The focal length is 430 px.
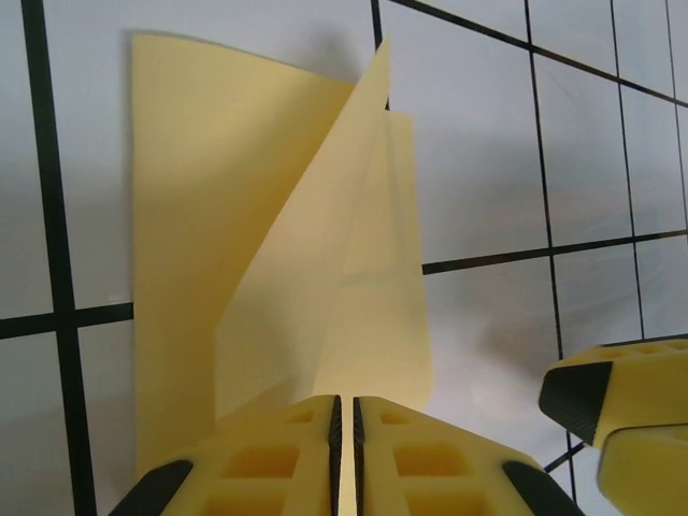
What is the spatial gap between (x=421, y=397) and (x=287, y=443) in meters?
0.09

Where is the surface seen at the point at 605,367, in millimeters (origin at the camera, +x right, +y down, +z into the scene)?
(88, 35, 140)

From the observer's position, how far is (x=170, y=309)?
4.10 inches

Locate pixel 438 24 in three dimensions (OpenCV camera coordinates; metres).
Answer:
(0.038, -0.094, 0.167)

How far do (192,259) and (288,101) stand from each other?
2.18 inches

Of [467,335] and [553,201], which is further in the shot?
[553,201]

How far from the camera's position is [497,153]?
0.608 ft

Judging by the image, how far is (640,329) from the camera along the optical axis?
263 millimetres

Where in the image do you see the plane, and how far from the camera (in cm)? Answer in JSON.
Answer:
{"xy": [270, 215], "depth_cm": 12.1}

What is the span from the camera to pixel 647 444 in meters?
0.09

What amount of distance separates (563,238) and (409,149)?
111 millimetres

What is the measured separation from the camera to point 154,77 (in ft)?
0.34

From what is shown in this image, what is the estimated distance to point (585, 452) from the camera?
21.6 centimetres

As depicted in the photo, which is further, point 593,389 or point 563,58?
point 563,58

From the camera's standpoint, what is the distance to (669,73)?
0.32m

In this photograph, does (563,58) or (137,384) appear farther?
(563,58)

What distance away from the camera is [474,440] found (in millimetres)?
70

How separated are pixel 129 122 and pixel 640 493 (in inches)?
5.48
